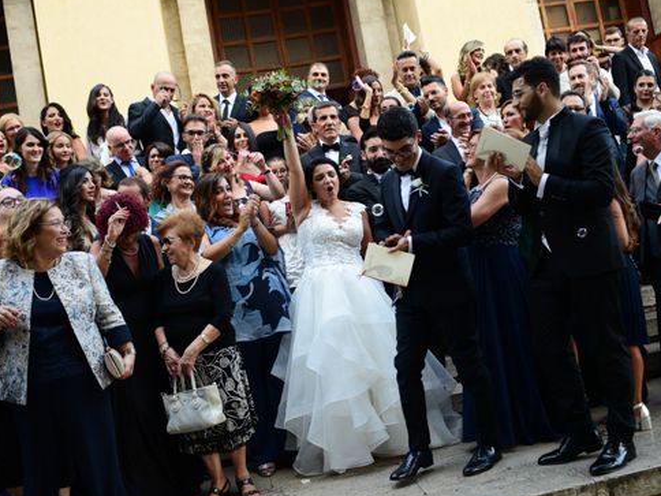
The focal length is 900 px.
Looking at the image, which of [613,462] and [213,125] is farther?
[213,125]

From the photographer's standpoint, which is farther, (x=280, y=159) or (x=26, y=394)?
(x=280, y=159)

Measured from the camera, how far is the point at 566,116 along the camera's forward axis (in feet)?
17.2

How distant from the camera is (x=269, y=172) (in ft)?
25.7

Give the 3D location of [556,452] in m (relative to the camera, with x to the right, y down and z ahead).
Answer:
(1.36, 1.23, 5.39)

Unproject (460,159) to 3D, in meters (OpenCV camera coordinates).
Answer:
(1.11, -0.76, 7.66)

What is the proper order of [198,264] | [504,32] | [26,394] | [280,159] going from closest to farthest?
[26,394] < [198,264] < [280,159] < [504,32]

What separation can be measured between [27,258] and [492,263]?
10.0ft

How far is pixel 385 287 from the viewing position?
7.48 metres

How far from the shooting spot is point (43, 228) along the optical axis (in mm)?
5088

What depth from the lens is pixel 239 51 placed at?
1525 cm

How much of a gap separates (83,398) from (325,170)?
2.63 metres

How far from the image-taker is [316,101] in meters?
9.24

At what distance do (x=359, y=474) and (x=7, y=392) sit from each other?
238 cm

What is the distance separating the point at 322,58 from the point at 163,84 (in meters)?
6.04

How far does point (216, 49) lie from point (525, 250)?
419 inches

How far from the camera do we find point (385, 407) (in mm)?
6335

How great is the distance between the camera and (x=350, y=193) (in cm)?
755

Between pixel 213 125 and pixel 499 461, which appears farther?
pixel 213 125

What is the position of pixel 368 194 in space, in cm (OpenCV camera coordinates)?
(31, -44, 748)

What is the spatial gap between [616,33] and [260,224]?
674 cm

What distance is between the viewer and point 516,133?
18.5 feet

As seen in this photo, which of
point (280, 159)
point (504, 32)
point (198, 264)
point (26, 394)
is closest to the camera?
point (26, 394)
